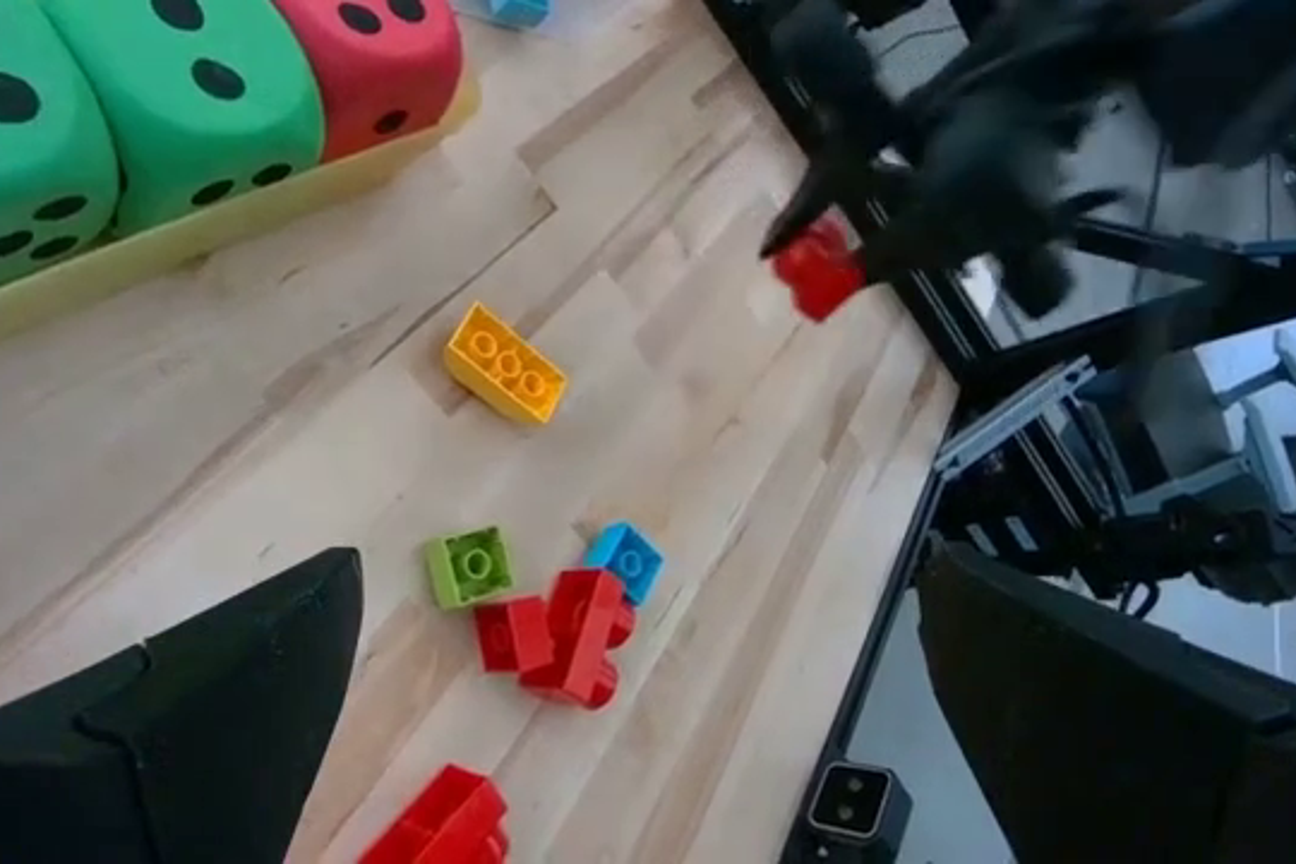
To fit around the red block @ 819,272, the fingers should spread 3.3 cm.
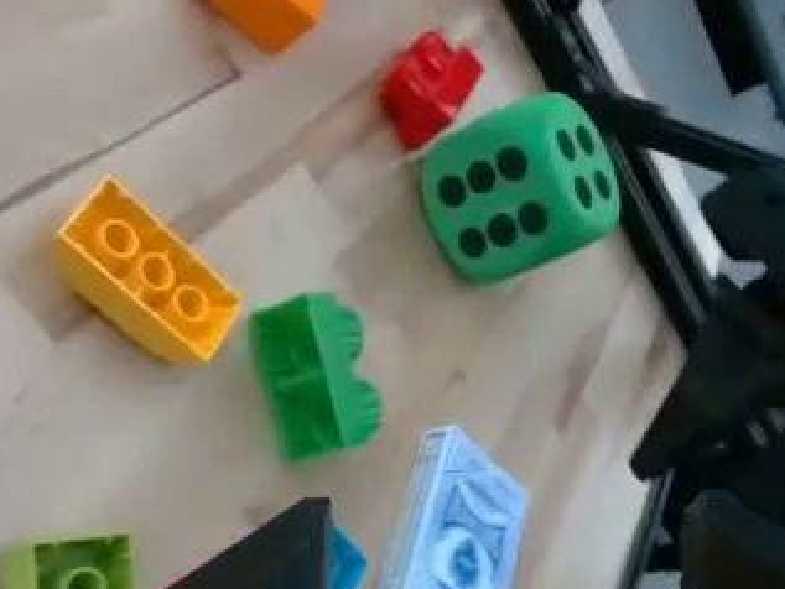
To fit around the green die @ 516,186, the fingers should spread 10.2 cm.
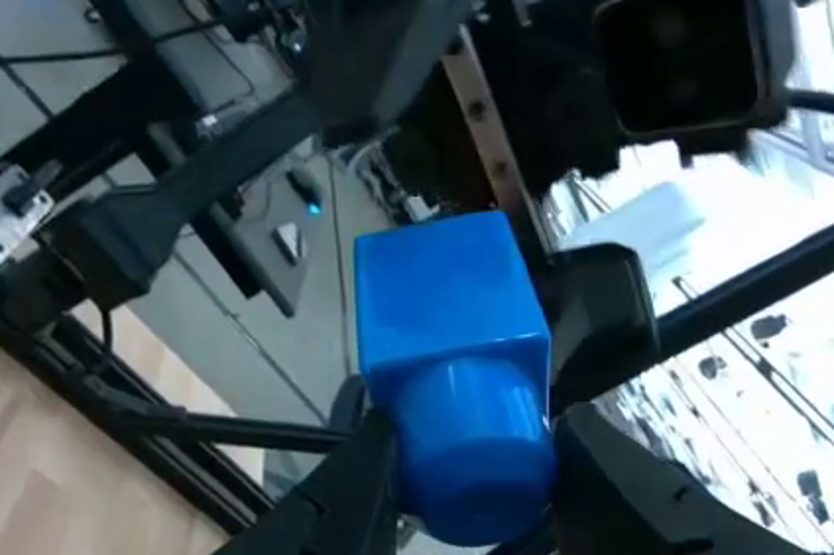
To fit around the blue block @ 453,386, the fingers should spread 3.0 cm.
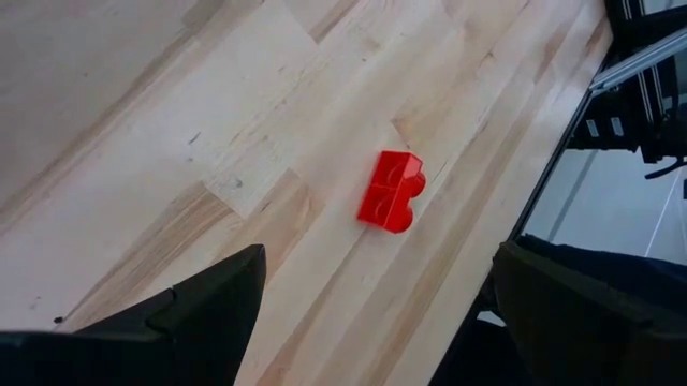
To fit around the red two-stud block @ 391,192, the fingers should spread 3.9 cm.
